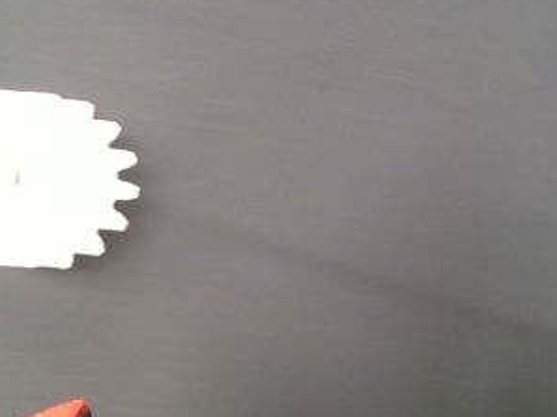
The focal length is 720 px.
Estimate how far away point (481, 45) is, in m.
0.205
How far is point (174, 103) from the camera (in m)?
0.198
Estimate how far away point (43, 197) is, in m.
0.183
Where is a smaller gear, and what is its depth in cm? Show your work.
Pixel: (17, 186)
Opposite edges: (10, 266), (24, 91)
Size in pixels = √((24 − 10)² + (266 − 91)²) = 176 px
Real size ≈ 4.7 cm
Distance = focal length × real size ÷ size in pixels = 720 × 4.7 ÷ 176 = 19.2 cm
